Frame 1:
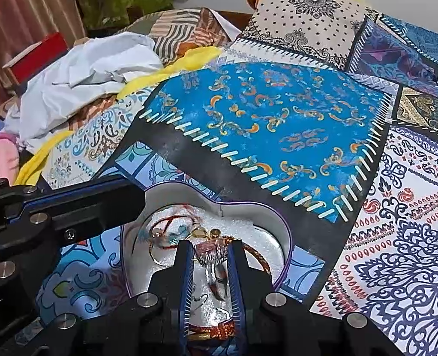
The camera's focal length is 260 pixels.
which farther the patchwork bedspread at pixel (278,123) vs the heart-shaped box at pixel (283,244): The patchwork bedspread.
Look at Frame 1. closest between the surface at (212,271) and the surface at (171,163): The surface at (212,271).
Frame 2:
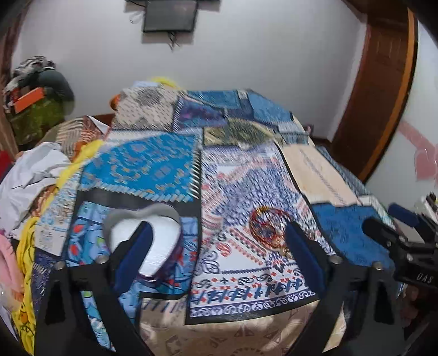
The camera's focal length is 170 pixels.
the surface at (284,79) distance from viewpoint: 54.5in.
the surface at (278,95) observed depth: 58.7in.
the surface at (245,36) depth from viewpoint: 41.6in.
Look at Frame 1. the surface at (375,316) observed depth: 4.1in.
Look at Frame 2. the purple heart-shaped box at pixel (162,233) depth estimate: 7.2in.
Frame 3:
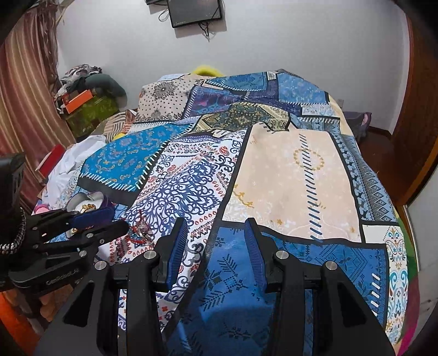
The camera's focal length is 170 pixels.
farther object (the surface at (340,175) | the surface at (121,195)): The surface at (121,195).
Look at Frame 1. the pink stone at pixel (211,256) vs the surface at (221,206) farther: The surface at (221,206).
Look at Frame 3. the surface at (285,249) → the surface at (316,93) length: 24.6in.
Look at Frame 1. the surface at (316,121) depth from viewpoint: 9.2in.
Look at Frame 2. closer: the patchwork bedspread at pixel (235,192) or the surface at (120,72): The patchwork bedspread at pixel (235,192).
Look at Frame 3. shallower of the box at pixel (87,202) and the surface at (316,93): The box at pixel (87,202).
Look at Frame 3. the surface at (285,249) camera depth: 5.3in.
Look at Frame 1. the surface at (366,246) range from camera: 6.4in.
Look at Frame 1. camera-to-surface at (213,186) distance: 7.9in.
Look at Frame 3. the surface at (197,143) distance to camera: 12.2in.
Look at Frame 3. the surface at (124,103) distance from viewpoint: 59.8in.
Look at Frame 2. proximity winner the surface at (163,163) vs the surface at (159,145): The surface at (163,163).
